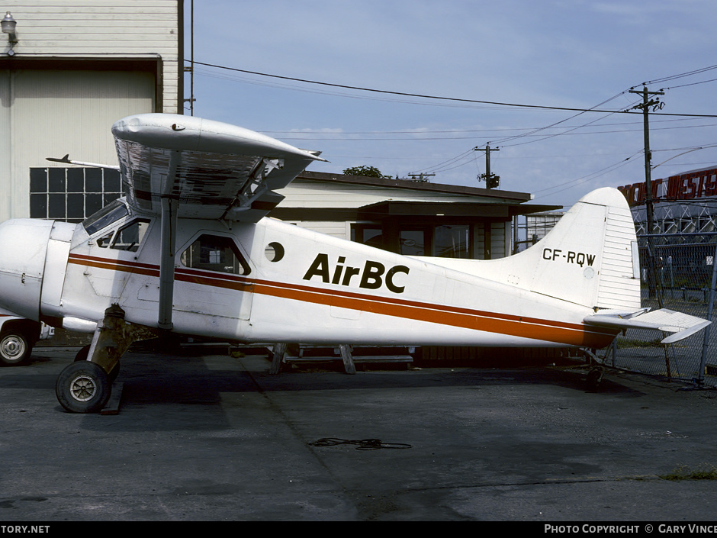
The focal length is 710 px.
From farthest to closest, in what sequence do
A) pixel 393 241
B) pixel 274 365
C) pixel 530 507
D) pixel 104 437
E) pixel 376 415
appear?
1. pixel 393 241
2. pixel 274 365
3. pixel 376 415
4. pixel 104 437
5. pixel 530 507

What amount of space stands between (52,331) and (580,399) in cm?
1012

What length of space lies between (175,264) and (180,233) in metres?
0.43

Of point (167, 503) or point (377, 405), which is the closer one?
point (167, 503)

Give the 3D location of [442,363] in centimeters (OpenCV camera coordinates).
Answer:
(164, 184, 1394)

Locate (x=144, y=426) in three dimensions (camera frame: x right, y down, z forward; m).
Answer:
(-2.28, 1.68, 7.57)

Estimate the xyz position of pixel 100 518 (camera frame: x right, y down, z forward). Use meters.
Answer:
(-1.64, 1.58, 4.52)

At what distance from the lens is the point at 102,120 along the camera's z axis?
1706 cm

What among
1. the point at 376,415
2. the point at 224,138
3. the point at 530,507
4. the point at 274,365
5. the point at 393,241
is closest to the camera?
the point at 530,507

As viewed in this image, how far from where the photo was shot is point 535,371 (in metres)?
12.9

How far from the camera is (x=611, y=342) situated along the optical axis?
10195 mm

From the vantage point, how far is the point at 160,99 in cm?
1672

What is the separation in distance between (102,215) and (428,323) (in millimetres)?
4475

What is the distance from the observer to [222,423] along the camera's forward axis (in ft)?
25.9

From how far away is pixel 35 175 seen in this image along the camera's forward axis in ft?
55.8

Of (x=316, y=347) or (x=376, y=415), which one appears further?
(x=316, y=347)

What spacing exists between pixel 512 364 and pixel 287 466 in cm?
864

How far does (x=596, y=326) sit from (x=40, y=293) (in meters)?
7.37

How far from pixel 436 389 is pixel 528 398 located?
4.76ft

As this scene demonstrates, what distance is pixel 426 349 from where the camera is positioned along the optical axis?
1384 cm

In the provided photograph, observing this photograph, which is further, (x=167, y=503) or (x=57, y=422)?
(x=57, y=422)

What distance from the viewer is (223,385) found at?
35.5 ft

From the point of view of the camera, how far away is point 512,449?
6785mm
